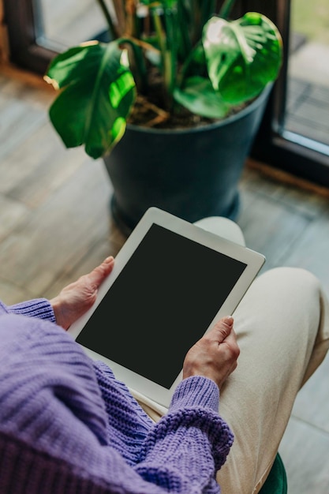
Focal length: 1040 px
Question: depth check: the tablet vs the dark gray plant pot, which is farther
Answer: the dark gray plant pot

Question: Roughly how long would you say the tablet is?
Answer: 0.9 feet

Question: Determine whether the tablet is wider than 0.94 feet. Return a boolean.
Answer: false

